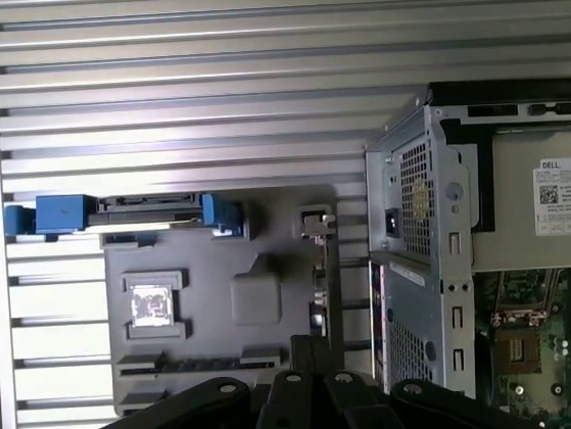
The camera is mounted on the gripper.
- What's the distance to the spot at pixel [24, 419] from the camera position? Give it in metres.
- 0.373 metres
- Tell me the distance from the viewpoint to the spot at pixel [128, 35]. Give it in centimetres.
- 37.7 centimetres
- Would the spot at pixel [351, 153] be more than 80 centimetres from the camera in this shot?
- no
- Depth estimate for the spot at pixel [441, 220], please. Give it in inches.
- 8.1 inches
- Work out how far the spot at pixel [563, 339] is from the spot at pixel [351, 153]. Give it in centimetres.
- 25.7 centimetres
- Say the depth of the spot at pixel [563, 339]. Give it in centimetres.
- 36.5 centimetres
